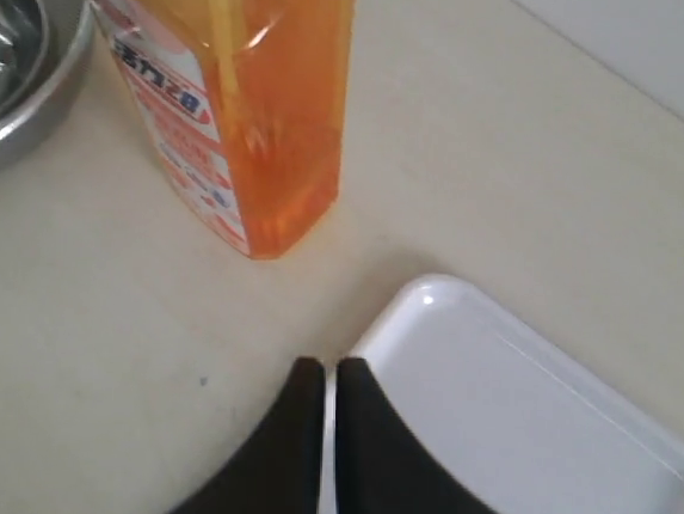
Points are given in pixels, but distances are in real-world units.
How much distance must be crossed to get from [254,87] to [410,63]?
0.238 meters

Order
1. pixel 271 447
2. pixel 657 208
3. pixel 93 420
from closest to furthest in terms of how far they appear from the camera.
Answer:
pixel 271 447 < pixel 93 420 < pixel 657 208

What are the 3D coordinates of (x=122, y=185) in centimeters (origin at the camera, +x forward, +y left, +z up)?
(37.6, 14.0, 4.5)

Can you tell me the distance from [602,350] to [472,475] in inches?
4.19

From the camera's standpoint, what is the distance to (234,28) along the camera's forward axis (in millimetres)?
189

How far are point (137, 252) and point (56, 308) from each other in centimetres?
5.4

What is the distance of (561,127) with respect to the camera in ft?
1.332

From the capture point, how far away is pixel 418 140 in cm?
39.7

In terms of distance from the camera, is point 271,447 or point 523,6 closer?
point 271,447

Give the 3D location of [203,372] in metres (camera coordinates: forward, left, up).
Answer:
(0.332, 0.078, -0.064)

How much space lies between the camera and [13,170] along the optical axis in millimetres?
376

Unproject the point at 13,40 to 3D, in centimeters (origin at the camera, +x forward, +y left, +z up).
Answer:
(36.1, 20.1, 13.3)

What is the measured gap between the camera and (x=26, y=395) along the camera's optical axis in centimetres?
32.5

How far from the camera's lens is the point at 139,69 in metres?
0.241

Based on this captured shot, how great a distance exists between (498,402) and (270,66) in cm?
22.2

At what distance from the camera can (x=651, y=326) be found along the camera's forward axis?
35.1 cm

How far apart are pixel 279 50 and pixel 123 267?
20.0 centimetres

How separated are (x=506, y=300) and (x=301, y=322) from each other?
124mm

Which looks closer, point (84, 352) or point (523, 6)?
point (84, 352)

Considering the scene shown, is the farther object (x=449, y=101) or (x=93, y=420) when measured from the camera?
(x=449, y=101)

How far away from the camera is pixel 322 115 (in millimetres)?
269

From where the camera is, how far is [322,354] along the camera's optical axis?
33.8cm

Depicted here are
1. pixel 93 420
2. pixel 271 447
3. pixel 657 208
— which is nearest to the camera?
pixel 271 447
